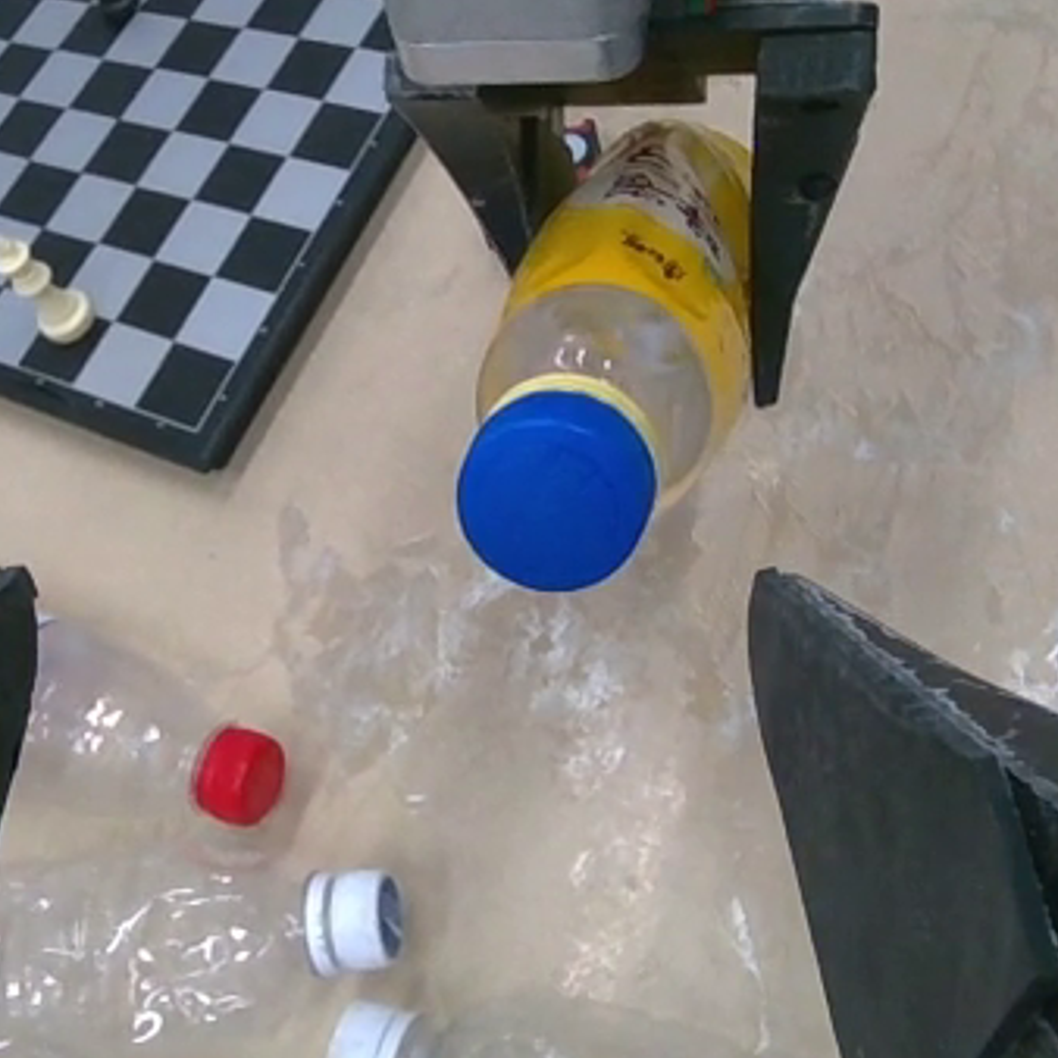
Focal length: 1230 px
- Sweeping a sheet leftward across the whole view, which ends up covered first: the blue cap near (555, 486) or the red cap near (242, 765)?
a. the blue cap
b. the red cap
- a
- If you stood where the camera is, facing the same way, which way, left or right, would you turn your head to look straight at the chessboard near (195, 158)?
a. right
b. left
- b
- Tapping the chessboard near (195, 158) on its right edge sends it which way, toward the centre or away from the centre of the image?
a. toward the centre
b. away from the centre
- b
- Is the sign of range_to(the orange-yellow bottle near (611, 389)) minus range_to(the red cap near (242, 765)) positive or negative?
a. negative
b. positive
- a
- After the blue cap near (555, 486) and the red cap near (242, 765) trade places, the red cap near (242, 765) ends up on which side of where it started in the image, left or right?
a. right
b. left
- a
